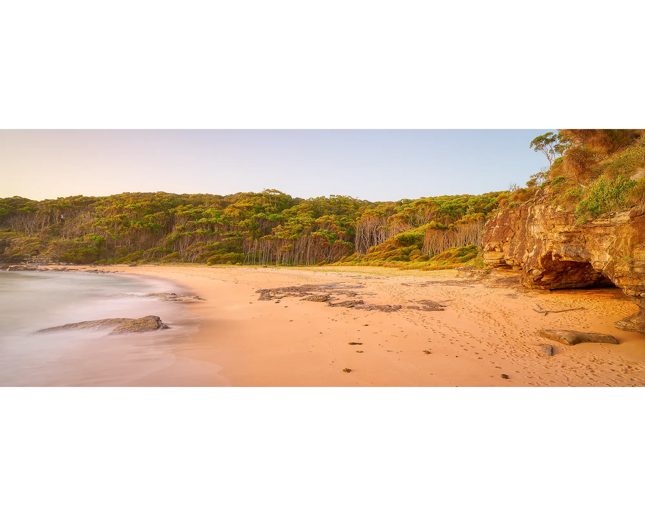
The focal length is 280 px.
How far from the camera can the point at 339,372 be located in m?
4.31

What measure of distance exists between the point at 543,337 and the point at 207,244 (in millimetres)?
44915

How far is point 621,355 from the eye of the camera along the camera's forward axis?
478cm

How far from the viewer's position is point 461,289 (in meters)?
12.1

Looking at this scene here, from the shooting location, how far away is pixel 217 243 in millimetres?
44750

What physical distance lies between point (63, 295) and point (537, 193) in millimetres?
21794

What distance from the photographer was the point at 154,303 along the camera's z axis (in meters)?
10.9

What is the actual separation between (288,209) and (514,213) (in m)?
45.0

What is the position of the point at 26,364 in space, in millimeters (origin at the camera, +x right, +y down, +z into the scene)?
(-5225, 1875, 5031)

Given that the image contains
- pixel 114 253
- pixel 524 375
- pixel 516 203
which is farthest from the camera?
pixel 114 253

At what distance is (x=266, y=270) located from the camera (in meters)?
28.2

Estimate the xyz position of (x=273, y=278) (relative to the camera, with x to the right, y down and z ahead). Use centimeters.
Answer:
(-338, 140, 1980)

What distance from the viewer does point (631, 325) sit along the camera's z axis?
5773 millimetres

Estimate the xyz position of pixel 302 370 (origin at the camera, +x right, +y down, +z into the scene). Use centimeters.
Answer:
(-31, 173, 439)

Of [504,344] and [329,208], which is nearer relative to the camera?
[504,344]

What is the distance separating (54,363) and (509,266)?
17203 mm

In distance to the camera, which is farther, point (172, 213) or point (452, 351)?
point (172, 213)

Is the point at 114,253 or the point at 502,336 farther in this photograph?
the point at 114,253

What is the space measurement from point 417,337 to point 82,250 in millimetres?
55131

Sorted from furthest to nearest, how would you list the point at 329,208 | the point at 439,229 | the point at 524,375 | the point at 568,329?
the point at 329,208, the point at 439,229, the point at 568,329, the point at 524,375

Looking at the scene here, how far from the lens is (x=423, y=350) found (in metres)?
5.17

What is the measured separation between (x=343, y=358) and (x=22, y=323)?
9516 millimetres

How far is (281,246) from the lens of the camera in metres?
42.8
